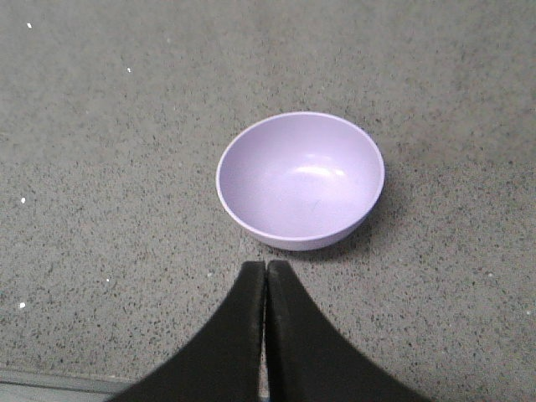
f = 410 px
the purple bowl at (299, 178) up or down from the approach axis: down
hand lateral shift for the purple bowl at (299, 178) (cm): 3.4 right
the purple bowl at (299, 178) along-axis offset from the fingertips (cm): 25.7
